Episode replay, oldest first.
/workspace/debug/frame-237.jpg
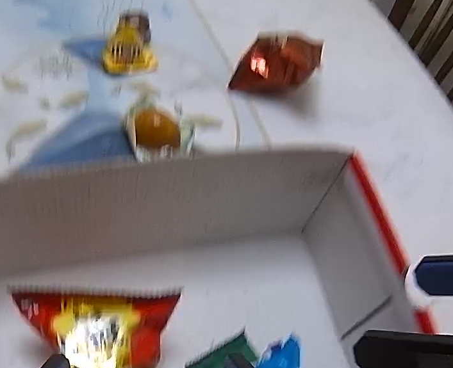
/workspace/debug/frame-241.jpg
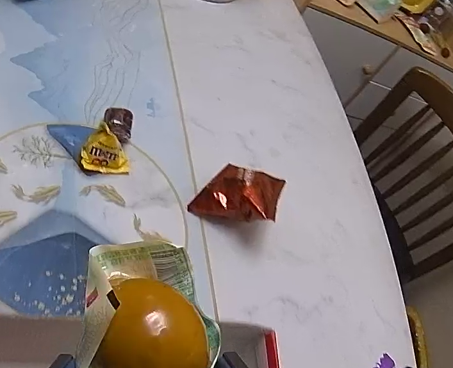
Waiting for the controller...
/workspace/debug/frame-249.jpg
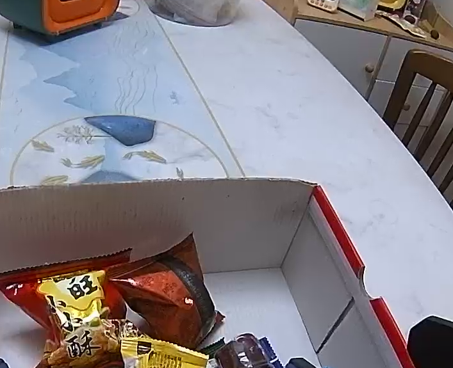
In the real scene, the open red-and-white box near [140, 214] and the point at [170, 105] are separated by 32.8 centimeters, point to point.
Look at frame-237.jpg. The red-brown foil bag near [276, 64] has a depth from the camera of 47.7 centimeters.
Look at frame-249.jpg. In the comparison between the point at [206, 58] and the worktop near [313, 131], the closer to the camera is the worktop near [313, 131].
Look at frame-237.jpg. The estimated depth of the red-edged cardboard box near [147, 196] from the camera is 30.8 centimeters.
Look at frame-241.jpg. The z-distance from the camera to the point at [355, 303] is 59.1 centimeters.
